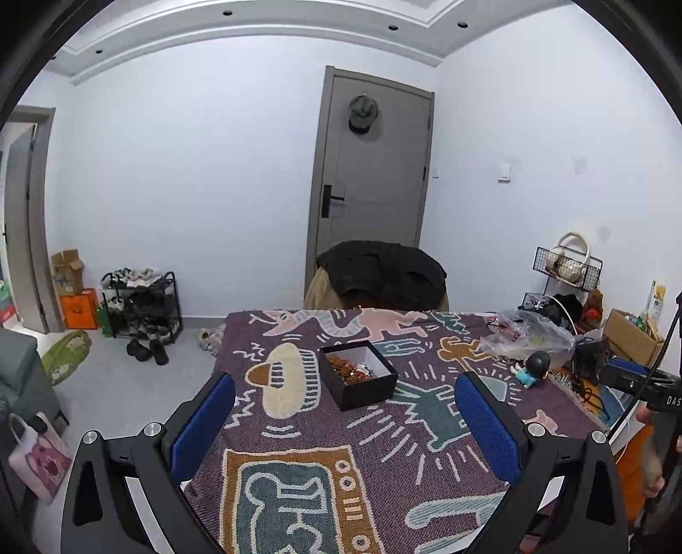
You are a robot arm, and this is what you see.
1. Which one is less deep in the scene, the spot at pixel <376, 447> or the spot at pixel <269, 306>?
The spot at pixel <376, 447>.
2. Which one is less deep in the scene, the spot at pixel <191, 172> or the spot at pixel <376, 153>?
The spot at pixel <191, 172>.
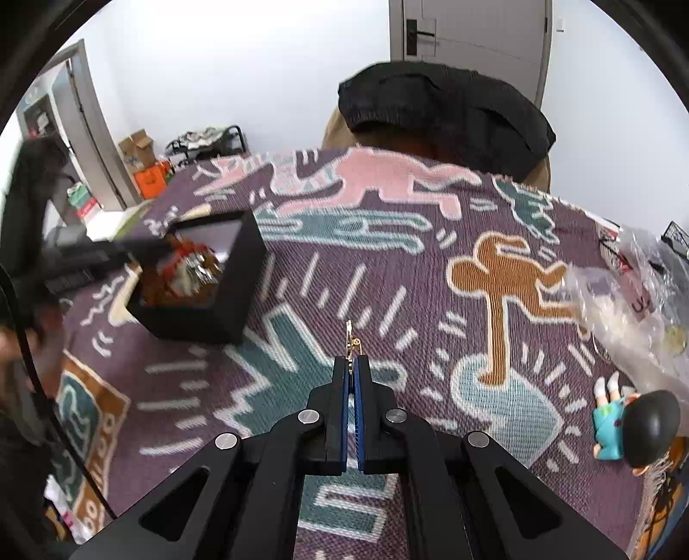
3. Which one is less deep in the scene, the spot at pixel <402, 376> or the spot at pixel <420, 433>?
The spot at pixel <420, 433>.
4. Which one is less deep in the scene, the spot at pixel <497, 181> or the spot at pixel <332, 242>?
The spot at pixel <332, 242>.
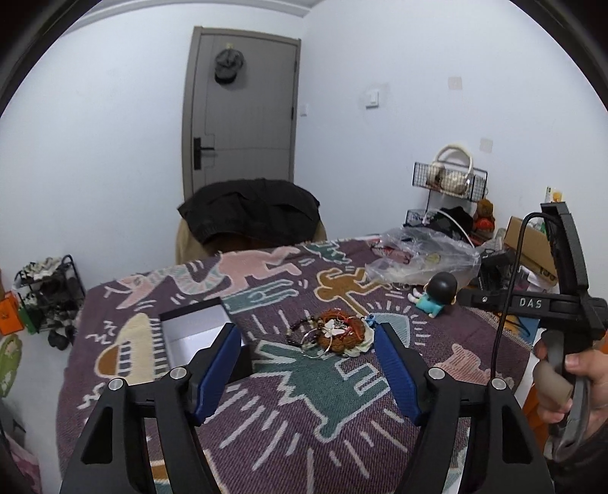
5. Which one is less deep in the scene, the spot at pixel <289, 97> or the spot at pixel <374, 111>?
The spot at pixel <374, 111>.
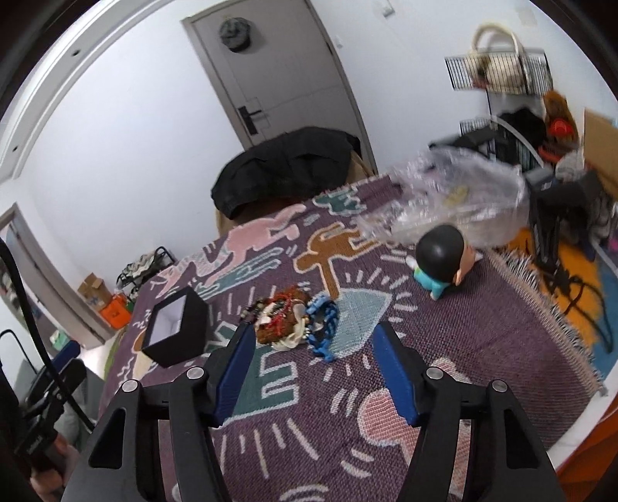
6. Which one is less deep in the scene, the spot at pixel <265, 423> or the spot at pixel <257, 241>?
The spot at pixel <265, 423>.
